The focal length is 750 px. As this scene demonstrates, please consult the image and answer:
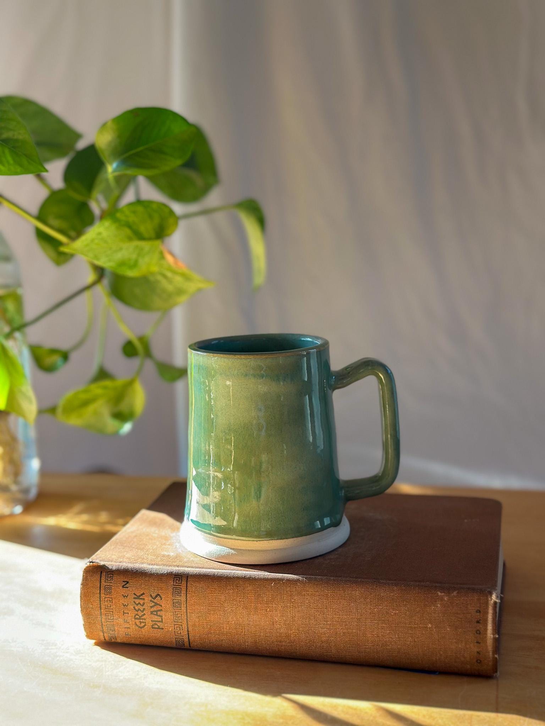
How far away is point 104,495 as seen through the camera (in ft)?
2.61

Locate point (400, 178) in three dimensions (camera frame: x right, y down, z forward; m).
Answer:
(0.18, -0.25, 1.03)

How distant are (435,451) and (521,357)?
0.60 ft

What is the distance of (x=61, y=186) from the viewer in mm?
1117

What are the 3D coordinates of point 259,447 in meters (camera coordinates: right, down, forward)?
(-0.01, 0.05, 0.47)

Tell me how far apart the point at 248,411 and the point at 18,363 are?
0.25 metres

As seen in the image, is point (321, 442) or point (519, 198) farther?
point (519, 198)

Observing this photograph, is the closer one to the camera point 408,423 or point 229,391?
point 229,391

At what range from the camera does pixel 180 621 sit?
0.47 meters

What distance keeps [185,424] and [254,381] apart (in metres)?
0.71

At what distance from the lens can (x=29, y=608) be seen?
54cm

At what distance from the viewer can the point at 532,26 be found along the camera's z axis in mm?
964

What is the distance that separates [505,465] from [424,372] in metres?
0.18

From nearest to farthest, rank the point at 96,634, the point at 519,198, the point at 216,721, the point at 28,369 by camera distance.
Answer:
the point at 216,721 < the point at 96,634 < the point at 28,369 < the point at 519,198

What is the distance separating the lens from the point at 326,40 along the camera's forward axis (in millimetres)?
1007

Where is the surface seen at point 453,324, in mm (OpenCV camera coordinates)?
(254, -55, 1051)

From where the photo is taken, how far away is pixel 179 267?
663 millimetres

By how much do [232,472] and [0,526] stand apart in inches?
13.4

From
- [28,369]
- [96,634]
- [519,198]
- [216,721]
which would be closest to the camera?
[216,721]

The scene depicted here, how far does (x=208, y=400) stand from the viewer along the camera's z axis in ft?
1.58

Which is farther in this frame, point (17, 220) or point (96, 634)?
point (17, 220)

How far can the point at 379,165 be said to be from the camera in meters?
1.03

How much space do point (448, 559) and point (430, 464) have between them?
2.11ft
